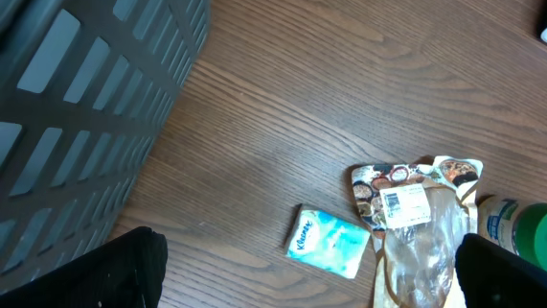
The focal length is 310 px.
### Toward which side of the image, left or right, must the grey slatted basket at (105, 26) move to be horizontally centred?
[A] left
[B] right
B

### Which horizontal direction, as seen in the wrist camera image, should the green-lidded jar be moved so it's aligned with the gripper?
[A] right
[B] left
B

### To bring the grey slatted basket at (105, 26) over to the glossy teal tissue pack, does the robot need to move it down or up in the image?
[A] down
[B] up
A

